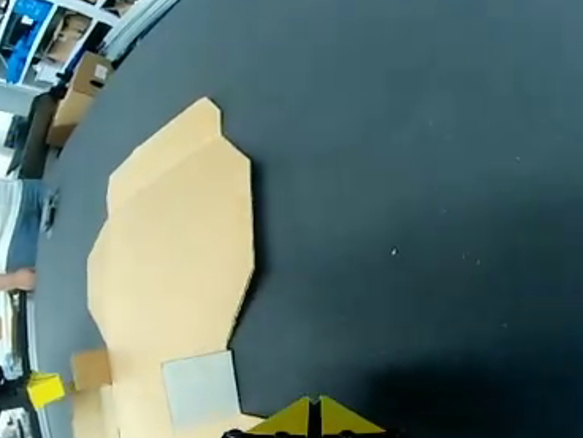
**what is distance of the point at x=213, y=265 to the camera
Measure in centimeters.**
19.6 cm

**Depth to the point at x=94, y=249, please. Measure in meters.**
0.335 m

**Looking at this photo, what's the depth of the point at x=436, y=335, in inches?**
4.5 in

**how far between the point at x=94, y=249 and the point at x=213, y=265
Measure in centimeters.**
22.7 cm

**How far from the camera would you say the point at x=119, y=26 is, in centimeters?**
204.2 cm

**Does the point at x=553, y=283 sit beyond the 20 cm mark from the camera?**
no

